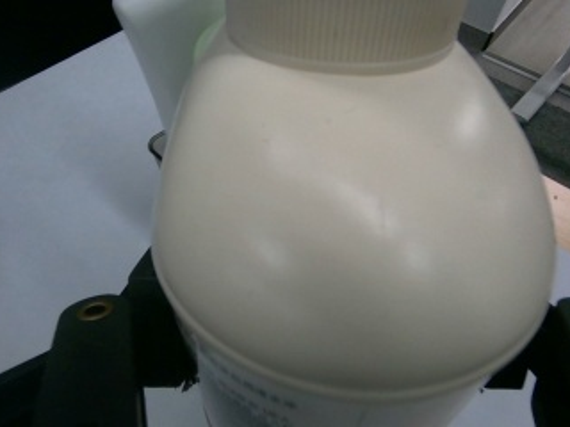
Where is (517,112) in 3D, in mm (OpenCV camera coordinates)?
(780, -338, 1296)

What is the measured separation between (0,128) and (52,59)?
117.0 centimetres

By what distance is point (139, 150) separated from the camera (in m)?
0.395

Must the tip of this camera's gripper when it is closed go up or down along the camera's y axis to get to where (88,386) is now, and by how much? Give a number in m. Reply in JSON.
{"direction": "down", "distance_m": 0.018}

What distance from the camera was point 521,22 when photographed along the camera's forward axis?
1.628 metres

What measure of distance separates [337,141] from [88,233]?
13.31 inches

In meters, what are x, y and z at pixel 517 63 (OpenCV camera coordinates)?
(0.896, -0.581, 1.485)

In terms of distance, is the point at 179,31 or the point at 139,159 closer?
the point at 179,31

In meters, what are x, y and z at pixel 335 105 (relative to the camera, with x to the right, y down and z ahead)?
(0.008, -0.017, 0.061)

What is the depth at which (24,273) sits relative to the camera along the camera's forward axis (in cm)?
32.1

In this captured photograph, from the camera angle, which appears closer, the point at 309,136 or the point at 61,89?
the point at 309,136

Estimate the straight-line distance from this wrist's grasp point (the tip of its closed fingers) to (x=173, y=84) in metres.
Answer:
0.157

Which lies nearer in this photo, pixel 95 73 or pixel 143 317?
pixel 143 317

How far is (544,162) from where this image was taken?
4.003 feet

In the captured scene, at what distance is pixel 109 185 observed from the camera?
1.216ft

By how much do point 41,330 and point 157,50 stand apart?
0.762 feet

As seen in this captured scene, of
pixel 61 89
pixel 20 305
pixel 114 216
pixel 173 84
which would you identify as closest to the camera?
pixel 173 84

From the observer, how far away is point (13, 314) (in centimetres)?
30.3

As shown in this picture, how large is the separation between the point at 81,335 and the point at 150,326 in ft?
0.048

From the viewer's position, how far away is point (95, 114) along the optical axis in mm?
421

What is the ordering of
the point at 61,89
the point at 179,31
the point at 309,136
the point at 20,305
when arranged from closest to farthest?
1. the point at 309,136
2. the point at 179,31
3. the point at 20,305
4. the point at 61,89

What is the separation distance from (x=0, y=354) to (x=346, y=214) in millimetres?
337

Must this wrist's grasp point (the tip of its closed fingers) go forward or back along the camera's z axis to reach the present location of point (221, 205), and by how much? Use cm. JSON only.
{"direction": "back", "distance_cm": 5.3}

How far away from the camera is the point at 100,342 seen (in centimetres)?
6.2

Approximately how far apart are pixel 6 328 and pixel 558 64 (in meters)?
1.747

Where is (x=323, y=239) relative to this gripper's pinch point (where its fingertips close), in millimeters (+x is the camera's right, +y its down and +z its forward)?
(-3, -3, -58)

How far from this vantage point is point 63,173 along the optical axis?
37.8 centimetres
